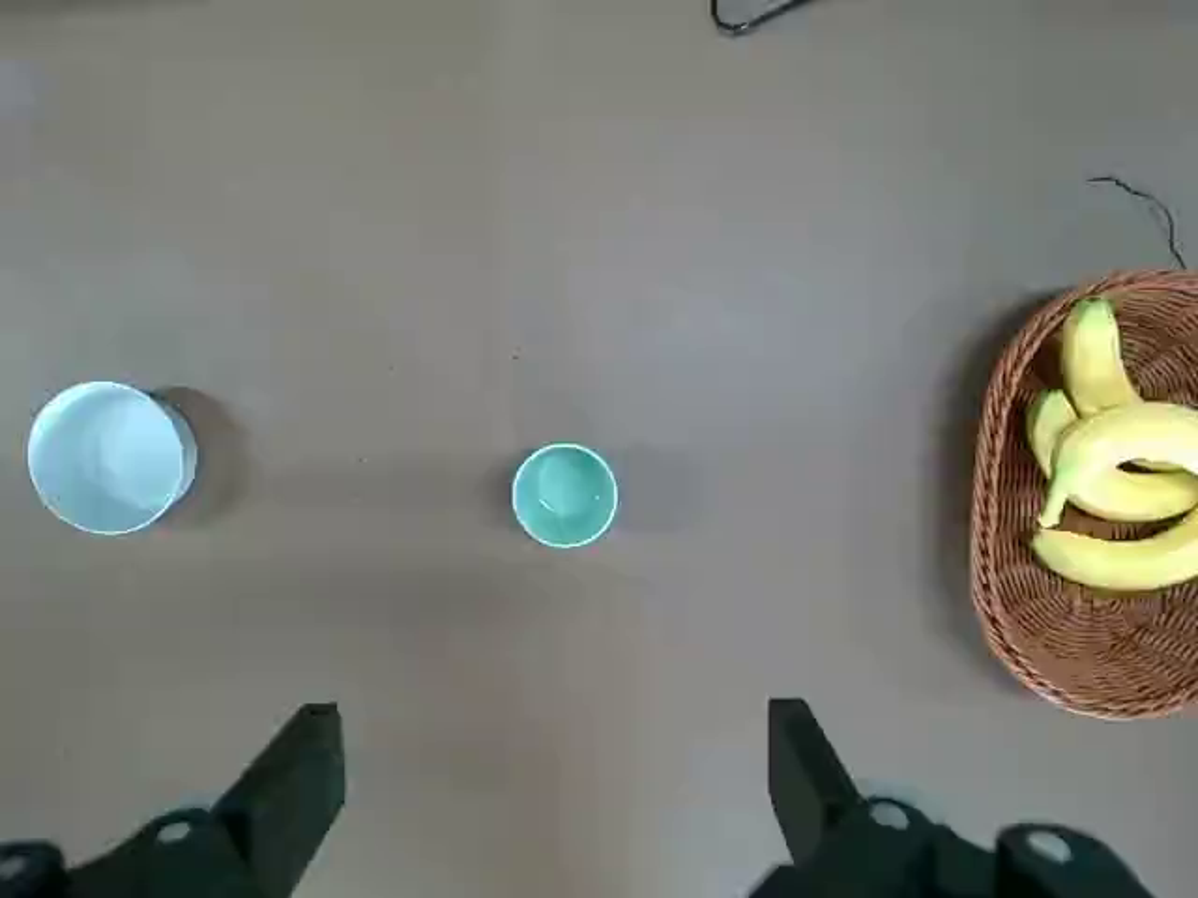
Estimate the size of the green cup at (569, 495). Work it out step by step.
True size ≈ 8.1 cm
Edge pixels: (511, 495), (616, 495)
Size in pixels = 616 - 511 = 105 px
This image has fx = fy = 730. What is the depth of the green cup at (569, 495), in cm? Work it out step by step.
Distance = focal length * true size / size in pixels = 730 * 8.1 / 105 = 56.3 cm
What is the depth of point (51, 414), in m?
0.555
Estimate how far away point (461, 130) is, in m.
0.590
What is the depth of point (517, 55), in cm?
58.6
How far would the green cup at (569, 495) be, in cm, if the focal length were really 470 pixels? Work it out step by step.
Distance = focal length * true size / size in pixels = 470 * 8.1 / 105 = 36.3 cm
